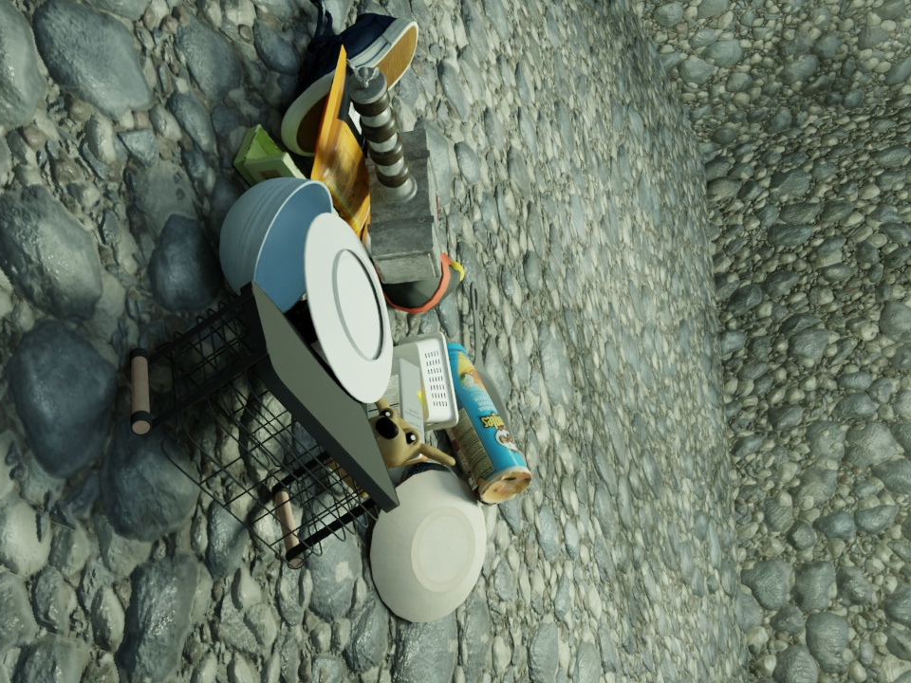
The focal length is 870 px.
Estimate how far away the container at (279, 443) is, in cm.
80.6
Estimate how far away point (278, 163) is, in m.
0.98
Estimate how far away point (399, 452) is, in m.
0.94
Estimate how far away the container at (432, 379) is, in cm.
114.8
